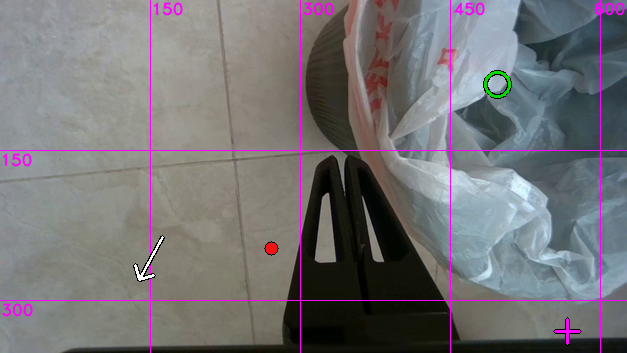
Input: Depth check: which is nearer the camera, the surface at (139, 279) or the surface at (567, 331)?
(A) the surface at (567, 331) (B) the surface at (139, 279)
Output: B
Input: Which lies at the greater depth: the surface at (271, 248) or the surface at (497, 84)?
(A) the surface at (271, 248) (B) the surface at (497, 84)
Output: A
